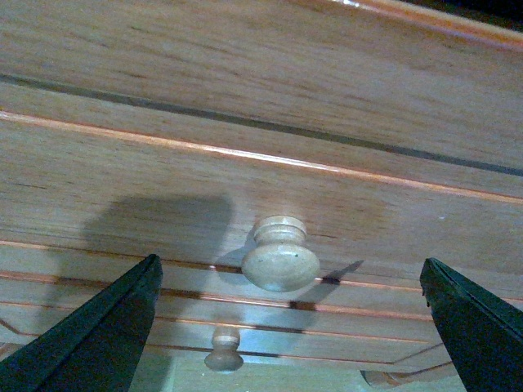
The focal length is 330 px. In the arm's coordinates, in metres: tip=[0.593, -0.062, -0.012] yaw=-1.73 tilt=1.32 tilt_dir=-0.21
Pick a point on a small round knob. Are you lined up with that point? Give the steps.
Small round knob: at (279, 255)
Spot straight below the gripper: (289, 269)
Offset right in the image ≈ -0.006 m
Offset up in the image ≈ -0.004 m
Image right, in the arm's axes = (cos(yaw), sin(yaw)) = (cos(-1.73), sin(-1.73)) = (-0.159, -0.987)
Image up, in the arm's axes = (-sin(yaw), cos(yaw)) = (0.987, -0.159)
Move = offset right * image right + offset up * image up = -0.006 * (-0.159, -0.987) + (-0.004) * (0.987, -0.159) = (-0.003, 0.007) m
New position = tip + move = (0.593, -0.062) + (-0.003, 0.007) = (0.590, -0.055) m
Length of the move = sqrt((-0.003)^2 + 0.007^2) = 0.008 m
Lined up (within 0.02 m)? 0.008 < 0.02, so yes
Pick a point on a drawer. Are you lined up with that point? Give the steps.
Drawer: at (164, 188)
Spot straight below the gripper: (289, 269)
Offset right in the image ≈ -0.041 m
Offset up in the image ≈ 0.008 m
Image right, in the arm's axes = (cos(yaw), sin(yaw)) = (cos(-1.73), sin(-1.73)) = (-0.159, -0.987)
Image up, in the arm's axes = (-sin(yaw), cos(yaw)) = (0.987, -0.159)
Move = offset right * image right + offset up * image up = -0.041 * (-0.159, -0.987) + 0.008 * (0.987, -0.159) = (0.014, 0.039) m
New position = tip + move = (0.593, -0.062) + (0.014, 0.039) = (0.607, -0.023) m
Length of the move = sqrt(0.014^2 + 0.039^2) = 0.041 m
Lined up (within 0.02 m)? 0.041 >= 0.02, so no
